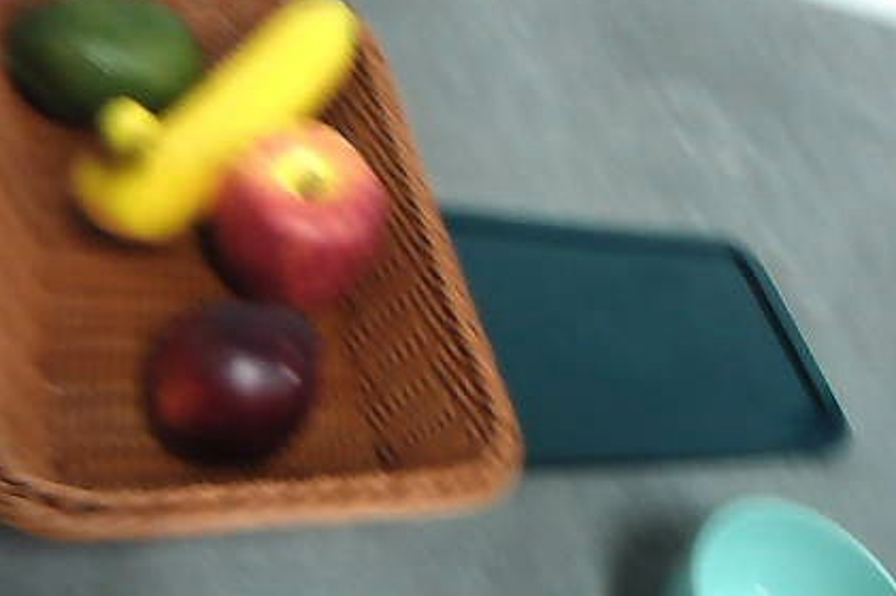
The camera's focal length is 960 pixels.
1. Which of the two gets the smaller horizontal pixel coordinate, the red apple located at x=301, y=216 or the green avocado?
The green avocado.
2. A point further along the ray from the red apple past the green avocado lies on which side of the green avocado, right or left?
Left.
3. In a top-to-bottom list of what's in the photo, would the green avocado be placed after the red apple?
No.
